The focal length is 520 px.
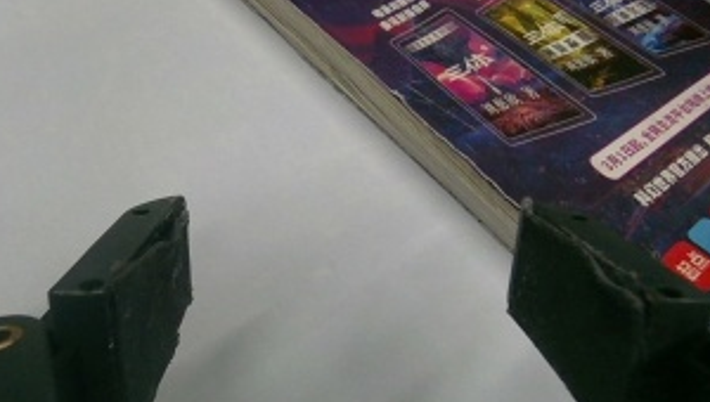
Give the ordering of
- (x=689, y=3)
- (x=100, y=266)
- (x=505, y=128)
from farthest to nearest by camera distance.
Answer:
(x=689, y=3), (x=505, y=128), (x=100, y=266)

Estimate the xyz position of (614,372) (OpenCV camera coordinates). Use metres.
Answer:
(0.036, 0.024, 0.075)

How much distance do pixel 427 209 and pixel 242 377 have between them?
0.07m

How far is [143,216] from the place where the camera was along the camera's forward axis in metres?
0.09

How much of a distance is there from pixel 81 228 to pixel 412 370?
90mm

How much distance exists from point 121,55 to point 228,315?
0.10 m

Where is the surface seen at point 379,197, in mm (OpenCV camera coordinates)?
(7, -1, 152)

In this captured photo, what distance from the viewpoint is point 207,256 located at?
0.13 meters

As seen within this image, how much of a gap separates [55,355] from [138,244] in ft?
0.06

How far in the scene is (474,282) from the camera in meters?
0.14

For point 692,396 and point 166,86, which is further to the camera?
point 166,86

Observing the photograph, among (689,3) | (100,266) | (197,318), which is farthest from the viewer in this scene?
(689,3)

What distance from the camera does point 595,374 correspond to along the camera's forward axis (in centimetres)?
7.9

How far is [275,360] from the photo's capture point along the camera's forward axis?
0.12m

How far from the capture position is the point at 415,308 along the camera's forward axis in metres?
0.13

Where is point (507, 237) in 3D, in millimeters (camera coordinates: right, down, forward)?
(42, 10, 149)

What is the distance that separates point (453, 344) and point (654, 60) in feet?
0.51

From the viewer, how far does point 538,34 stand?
0.685 feet

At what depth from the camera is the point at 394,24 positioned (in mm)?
192

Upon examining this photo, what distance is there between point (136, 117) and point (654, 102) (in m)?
0.18

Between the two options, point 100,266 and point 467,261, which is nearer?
point 100,266

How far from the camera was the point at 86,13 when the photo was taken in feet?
0.58

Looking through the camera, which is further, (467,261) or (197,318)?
(467,261)
